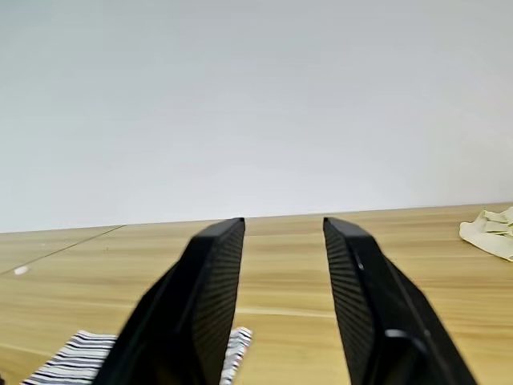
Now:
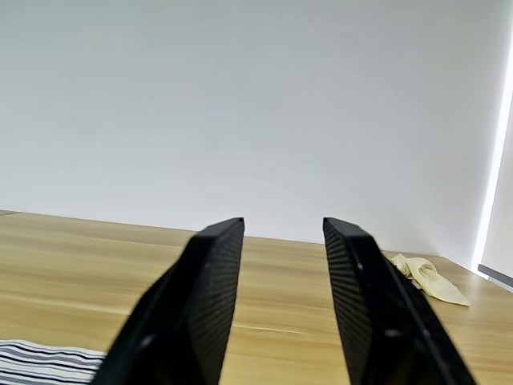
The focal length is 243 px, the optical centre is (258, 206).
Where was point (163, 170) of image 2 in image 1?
[234, 162]
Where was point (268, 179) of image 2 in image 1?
[347, 147]
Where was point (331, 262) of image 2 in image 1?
on the gripper
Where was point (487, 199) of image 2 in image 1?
out of view
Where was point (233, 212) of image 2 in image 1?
[312, 191]
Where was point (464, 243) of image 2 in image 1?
out of view
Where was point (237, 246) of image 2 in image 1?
on the gripper
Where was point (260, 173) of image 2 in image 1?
[337, 142]
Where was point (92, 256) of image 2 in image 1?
hidden
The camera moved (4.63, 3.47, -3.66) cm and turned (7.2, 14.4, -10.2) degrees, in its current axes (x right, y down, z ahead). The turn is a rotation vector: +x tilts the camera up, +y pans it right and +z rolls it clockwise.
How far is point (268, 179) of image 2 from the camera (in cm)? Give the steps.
Match in image 1: (347, 147)
Lens distortion: small
With the camera's turn undone = (347, 147) rotated by (-7.2, -14.4, 10.2) degrees = (287, 191)
Disparity in x = 287 - 268 = 19 px
Pixels from centre = 287 - 258 = 29 px
Depth = (focal length · move right - pixels from centre · move ahead) / disparity = (243 · 4.63 - 29 · (-3.66)) / 19 = (1125.09 - (-106.14)) / 19 = 1231.23 / 19 = 64.8 cm
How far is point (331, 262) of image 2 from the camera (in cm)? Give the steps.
Match in image 1: it moves with the camera, so can't triangulate
Depth by eye ≈ 8.4 cm
